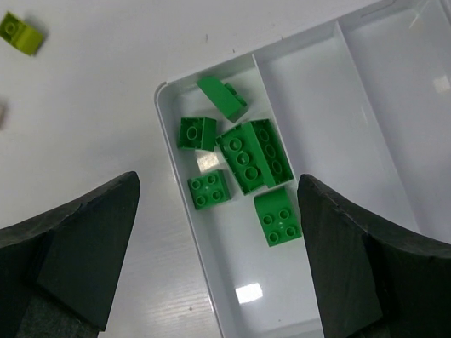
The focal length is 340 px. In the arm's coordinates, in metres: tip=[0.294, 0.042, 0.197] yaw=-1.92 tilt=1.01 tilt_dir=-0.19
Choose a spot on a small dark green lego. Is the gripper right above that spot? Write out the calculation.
Small dark green lego: at (209, 191)
Going straight down, the gripper lands at: (269, 180)
Offset right in the picture: about -0.058 m
Offset up in the picture: about -0.010 m
Picture right, in the arm's axes = (cos(yaw), sin(yaw)) = (cos(-1.92), sin(-1.92)) = (-0.342, -0.940)
Picture up, in the arm's axes = (-sin(yaw), cos(yaw)) = (0.940, -0.342)
Move = offset right * picture right + offset up * picture up = -0.058 * (-0.342, -0.940) + (-0.010) * (0.940, -0.342) = (0.010, 0.058) m
Goal = tip + move = (0.294, 0.042) + (0.010, 0.058) = (0.304, 0.100) m
Distance to move = sqrt(0.010^2 + 0.058^2) = 0.059 m
Lined up (within 0.02 m)? 0.059 >= 0.02, so no
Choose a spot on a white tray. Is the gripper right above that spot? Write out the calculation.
White tray: at (373, 100)
Going straight down, the gripper lands at: (269, 180)
Offset right in the picture: about 0.095 m
Offset up in the picture: about 0.074 m
Picture right, in the arm's axes = (cos(yaw), sin(yaw)) = (cos(-1.92), sin(-1.92)) = (-0.342, -0.940)
Picture up, in the arm's axes = (-sin(yaw), cos(yaw)) = (0.940, -0.342)
Move = offset right * picture right + offset up * picture up = 0.095 * (-0.342, -0.940) + 0.074 * (0.940, -0.342) = (0.037, -0.115) m
Goal = tip + move = (0.294, 0.042) + (0.037, -0.115) = (0.331, -0.073) m
Distance to move = sqrt(0.037^2 + (-0.115)^2) = 0.121 m
Lined up (within 0.02 m)? 0.121 >= 0.02, so no
